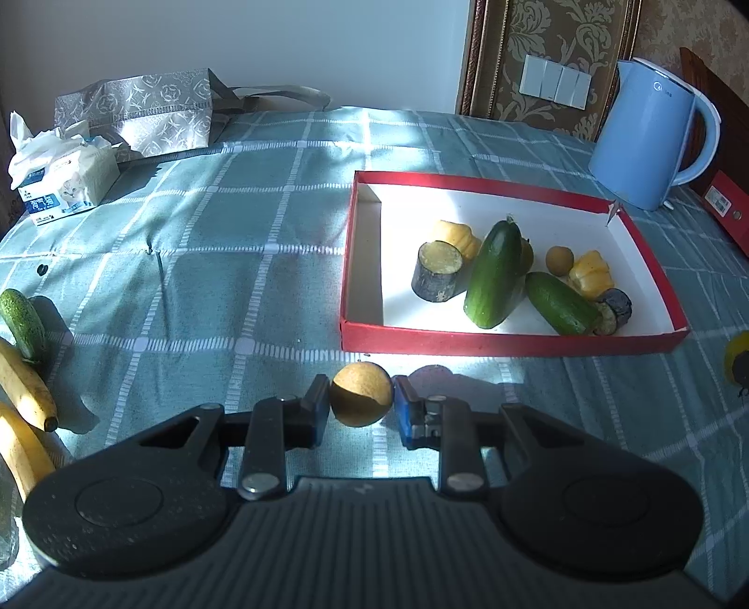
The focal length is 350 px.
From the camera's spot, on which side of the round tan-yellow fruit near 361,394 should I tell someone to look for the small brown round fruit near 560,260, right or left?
right
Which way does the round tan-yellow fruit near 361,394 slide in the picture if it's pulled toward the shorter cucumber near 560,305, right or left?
right
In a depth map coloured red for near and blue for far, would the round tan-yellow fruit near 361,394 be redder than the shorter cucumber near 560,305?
yes
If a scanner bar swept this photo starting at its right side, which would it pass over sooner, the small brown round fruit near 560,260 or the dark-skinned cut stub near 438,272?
the small brown round fruit
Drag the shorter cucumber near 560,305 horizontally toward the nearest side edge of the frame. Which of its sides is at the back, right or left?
left
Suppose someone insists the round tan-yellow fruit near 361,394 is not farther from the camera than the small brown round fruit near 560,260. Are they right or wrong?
right
